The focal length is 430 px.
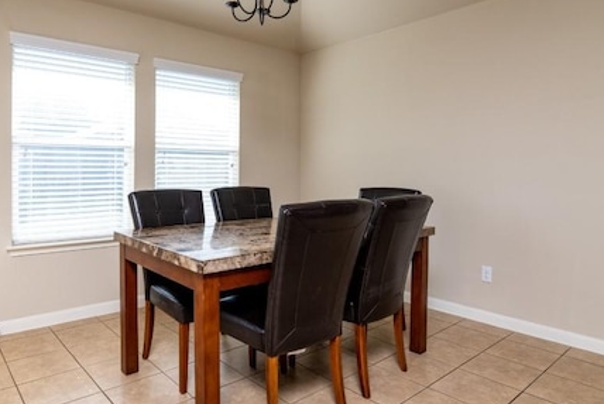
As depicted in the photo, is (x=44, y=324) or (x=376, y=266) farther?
(x=44, y=324)

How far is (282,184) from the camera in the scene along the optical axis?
465 cm

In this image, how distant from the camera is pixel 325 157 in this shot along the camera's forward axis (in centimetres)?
455

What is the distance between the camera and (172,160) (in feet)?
12.1

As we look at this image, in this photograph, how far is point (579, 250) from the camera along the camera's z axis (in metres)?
3.03

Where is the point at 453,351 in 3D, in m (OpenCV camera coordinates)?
(0.95, 0.95, 2.92)

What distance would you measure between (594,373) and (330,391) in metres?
1.56

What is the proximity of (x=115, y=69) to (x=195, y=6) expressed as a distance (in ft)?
2.82

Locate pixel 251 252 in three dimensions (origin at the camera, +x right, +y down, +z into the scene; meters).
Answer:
(-0.21, 0.20, 1.77)

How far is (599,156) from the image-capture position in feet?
9.61

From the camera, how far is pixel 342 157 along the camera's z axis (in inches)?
173

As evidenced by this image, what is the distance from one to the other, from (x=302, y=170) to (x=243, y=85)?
1.17 metres

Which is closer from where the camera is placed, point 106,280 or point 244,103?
point 106,280

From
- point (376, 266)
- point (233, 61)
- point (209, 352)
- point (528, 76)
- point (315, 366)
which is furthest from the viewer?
point (233, 61)

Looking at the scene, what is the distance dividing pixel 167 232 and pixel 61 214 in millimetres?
1275

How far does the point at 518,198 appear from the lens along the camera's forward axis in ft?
10.7

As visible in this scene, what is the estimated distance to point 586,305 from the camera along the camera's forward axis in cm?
302

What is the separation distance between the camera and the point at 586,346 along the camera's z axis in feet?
9.92

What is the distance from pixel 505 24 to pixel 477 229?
4.99 ft

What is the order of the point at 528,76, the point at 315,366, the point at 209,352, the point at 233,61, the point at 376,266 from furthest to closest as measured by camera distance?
1. the point at 233,61
2. the point at 528,76
3. the point at 315,366
4. the point at 376,266
5. the point at 209,352

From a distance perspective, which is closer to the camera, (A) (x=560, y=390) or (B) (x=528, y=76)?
(A) (x=560, y=390)

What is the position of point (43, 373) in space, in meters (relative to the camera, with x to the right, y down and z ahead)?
(-1.47, 0.97, 2.32)

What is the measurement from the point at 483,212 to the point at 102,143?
118 inches
